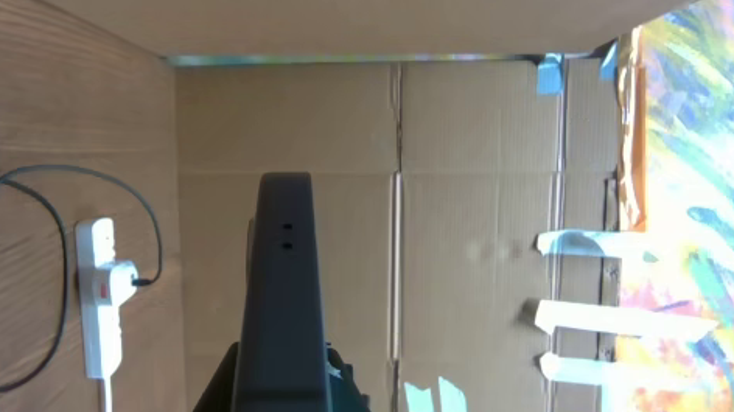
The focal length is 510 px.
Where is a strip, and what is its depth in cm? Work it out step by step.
Position in the image: (638, 322)
Opposite edges: (535, 316), (715, 326)
Size in pixels = √((715 − 535)² + (326 − 316)²) = 180 px
Actual size ≈ 33.3 cm
Distance from the camera = focal length × actual size ÷ size in pixels = 510 × 33.3 ÷ 180 = 94.3 cm
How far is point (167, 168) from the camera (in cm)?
95.5
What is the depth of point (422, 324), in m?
0.994
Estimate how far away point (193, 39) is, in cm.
79.1
